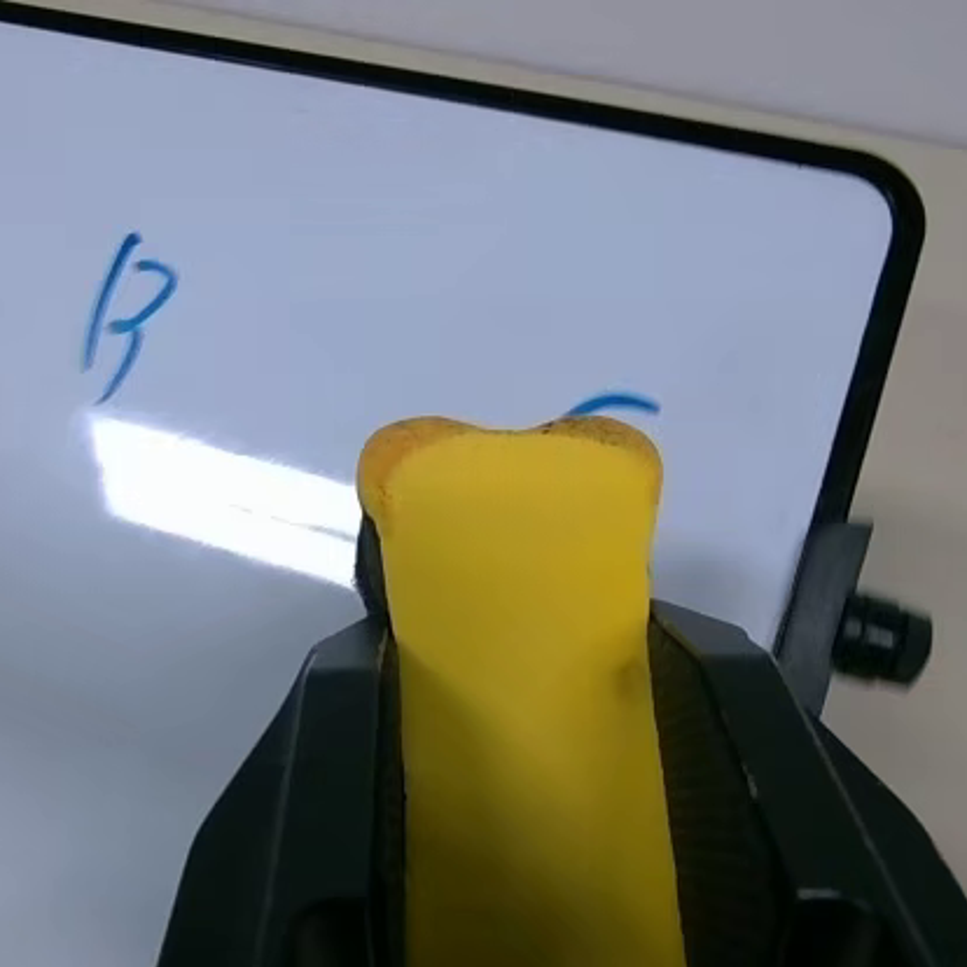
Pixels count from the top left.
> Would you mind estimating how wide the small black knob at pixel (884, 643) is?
1.3cm
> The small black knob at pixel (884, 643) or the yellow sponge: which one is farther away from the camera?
The small black knob
